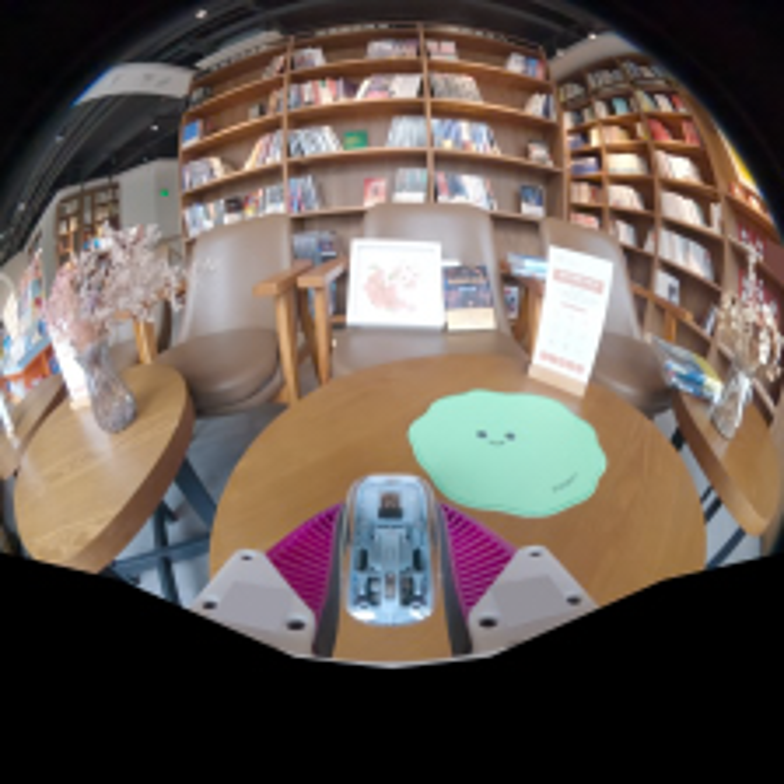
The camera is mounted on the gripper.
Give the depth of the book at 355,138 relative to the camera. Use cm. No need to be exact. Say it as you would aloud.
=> one hundred forty-seven centimetres
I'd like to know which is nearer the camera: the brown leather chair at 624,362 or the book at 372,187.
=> the brown leather chair
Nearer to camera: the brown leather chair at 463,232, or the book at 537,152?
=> the brown leather chair
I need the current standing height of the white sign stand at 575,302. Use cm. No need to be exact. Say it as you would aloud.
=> twenty-one centimetres
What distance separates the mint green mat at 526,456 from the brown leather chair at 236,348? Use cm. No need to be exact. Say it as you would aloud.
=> eighty-six centimetres
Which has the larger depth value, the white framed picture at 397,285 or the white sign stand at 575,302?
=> the white framed picture
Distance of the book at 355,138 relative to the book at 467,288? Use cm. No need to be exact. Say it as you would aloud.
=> one hundred fifty-two centimetres
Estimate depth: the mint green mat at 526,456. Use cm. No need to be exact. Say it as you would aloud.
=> thirty-three centimetres
